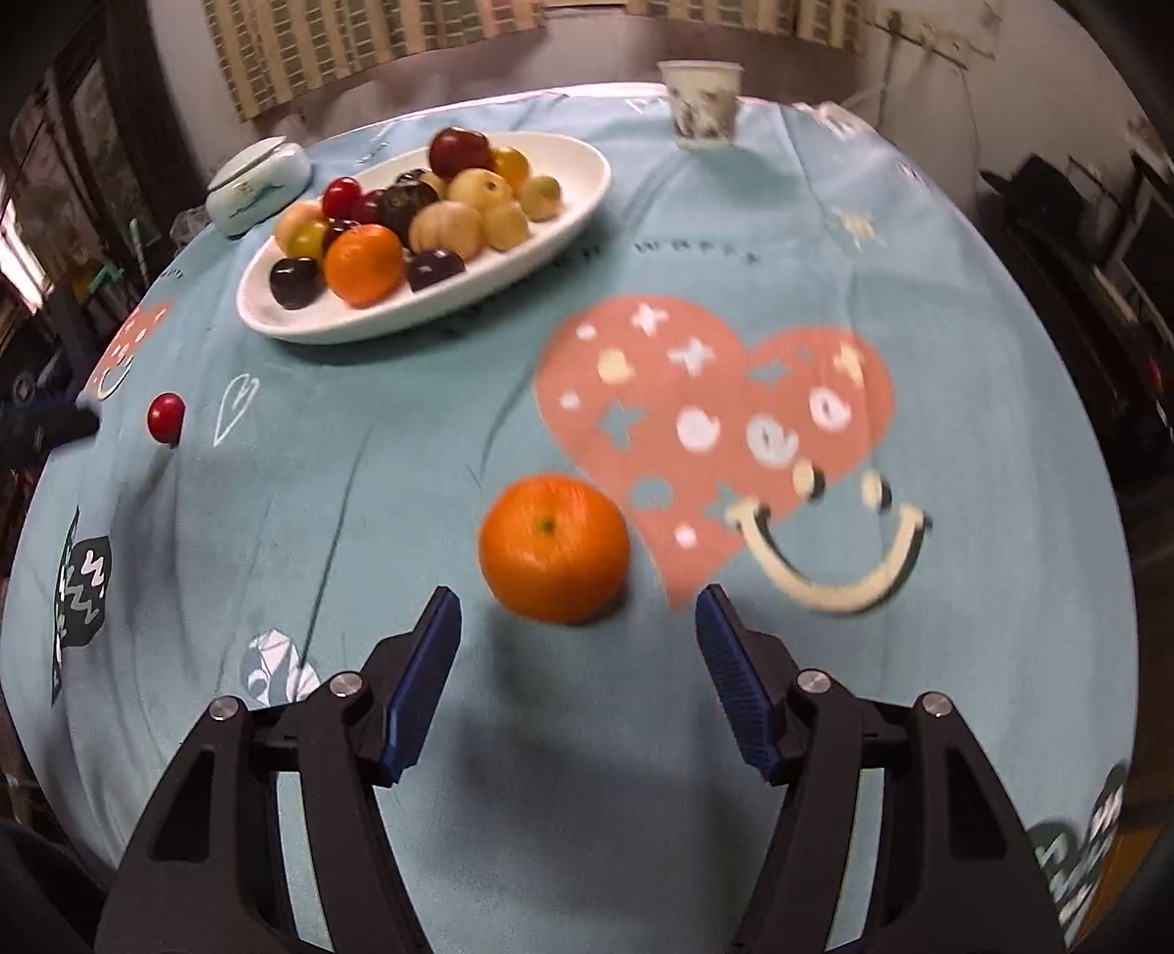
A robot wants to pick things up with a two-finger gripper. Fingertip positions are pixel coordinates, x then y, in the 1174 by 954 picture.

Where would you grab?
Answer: [[463, 603], [652, 514]]

